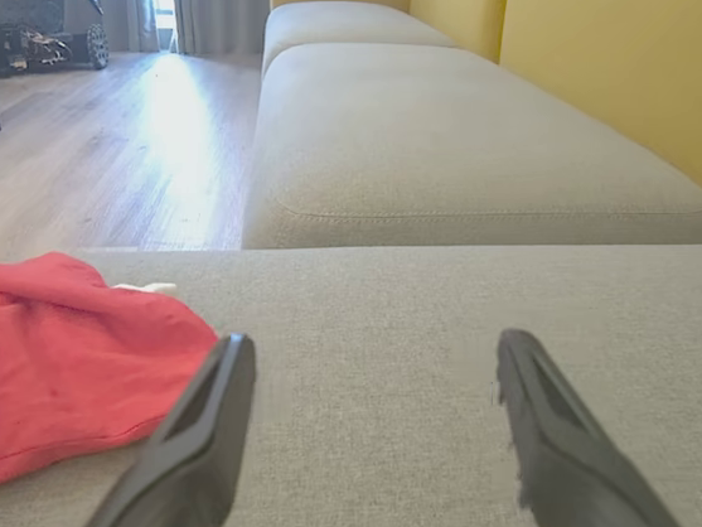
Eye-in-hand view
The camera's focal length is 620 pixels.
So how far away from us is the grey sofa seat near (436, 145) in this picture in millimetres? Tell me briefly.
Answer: Roughly 763 mm from the viewpoint.
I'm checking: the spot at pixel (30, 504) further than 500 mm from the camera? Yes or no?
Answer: no
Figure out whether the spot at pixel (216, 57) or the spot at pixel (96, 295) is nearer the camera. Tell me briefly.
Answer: The spot at pixel (96, 295) sits closer.
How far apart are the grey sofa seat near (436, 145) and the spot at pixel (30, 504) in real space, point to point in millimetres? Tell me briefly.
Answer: Somewhere around 617 mm.
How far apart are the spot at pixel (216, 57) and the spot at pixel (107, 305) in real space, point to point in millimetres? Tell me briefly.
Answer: It's about 3417 mm.
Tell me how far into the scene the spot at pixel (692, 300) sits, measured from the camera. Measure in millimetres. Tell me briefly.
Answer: It's about 397 mm away.
